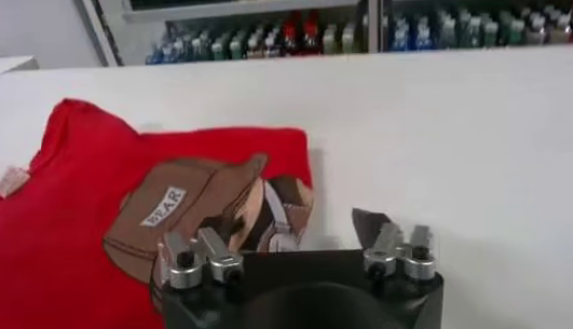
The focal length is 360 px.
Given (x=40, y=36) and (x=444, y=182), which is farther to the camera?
(x=40, y=36)

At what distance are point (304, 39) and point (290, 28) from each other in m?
0.067

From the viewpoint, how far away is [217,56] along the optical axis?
55.97 inches

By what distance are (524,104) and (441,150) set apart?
0.120 meters

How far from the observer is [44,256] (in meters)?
0.274

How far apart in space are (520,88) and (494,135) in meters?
0.099

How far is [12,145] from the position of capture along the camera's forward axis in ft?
1.435

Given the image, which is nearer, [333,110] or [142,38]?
[333,110]

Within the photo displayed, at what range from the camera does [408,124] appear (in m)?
0.352

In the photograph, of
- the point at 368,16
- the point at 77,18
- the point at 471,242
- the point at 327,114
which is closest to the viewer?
the point at 471,242

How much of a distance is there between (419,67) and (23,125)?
0.518 meters

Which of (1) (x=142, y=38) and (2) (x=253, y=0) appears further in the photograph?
(1) (x=142, y=38)

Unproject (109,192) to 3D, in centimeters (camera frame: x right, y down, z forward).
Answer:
(-15.6, 2.5, 32.2)

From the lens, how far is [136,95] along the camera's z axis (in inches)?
19.98

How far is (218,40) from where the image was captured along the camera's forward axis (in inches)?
57.50

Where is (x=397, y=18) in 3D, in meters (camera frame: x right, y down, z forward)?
(0.431, -0.563, 1.362)

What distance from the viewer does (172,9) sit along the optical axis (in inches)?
52.16

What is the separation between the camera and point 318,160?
32.7 centimetres

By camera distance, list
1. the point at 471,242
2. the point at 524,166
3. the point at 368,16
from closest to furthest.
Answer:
the point at 471,242, the point at 524,166, the point at 368,16

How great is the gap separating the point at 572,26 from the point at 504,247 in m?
1.300

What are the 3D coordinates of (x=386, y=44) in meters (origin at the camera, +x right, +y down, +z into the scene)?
(0.351, -0.418, 1.233)

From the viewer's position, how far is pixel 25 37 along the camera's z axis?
7.316 feet

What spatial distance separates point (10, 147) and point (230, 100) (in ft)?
0.865
